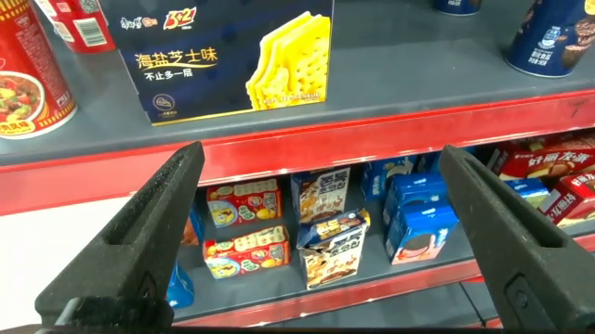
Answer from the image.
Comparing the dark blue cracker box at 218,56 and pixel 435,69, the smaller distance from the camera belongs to the dark blue cracker box at 218,56.
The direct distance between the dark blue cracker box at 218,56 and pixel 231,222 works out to 18.7 in.
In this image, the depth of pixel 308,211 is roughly 24.4 in.
